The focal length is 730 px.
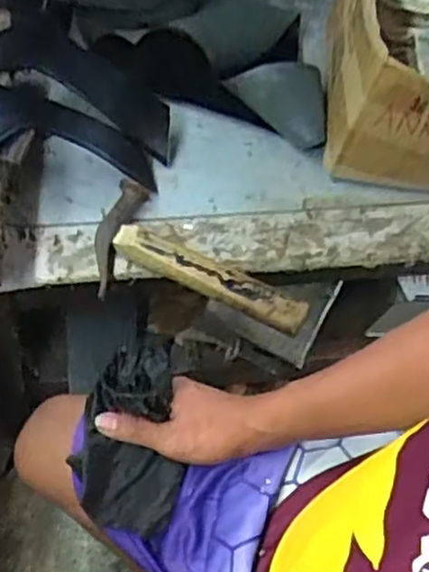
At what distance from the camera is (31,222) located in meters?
0.766

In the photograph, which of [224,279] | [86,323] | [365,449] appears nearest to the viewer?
[365,449]

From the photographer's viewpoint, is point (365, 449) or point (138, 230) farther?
point (138, 230)

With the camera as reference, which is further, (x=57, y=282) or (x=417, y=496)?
(x=57, y=282)

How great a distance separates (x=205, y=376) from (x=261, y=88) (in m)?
0.441

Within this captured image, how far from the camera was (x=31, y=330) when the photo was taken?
0.985 metres

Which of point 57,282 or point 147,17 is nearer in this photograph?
point 57,282

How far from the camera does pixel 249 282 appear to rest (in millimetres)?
740

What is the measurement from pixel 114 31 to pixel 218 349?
1.488 feet

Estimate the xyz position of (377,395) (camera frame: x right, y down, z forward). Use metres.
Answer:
(0.120, 0.083, 0.549)

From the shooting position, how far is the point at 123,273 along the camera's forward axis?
766 millimetres

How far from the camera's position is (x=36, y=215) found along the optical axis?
77.2cm

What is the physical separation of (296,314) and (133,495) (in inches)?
9.14

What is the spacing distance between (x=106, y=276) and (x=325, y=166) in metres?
0.281

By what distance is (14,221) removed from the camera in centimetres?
76.0

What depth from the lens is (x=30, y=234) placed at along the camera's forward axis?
0.764 m

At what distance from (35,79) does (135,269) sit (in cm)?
21.5

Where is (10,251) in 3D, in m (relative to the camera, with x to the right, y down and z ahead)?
(-0.213, -0.035, 0.760)

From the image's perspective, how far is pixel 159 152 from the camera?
83.0 cm

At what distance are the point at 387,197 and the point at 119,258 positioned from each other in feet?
1.018

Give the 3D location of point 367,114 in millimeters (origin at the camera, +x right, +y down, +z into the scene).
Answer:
(146, -161, 783)

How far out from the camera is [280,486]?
604 mm

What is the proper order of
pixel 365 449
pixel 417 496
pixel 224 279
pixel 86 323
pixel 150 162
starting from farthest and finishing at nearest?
pixel 86 323, pixel 150 162, pixel 224 279, pixel 365 449, pixel 417 496
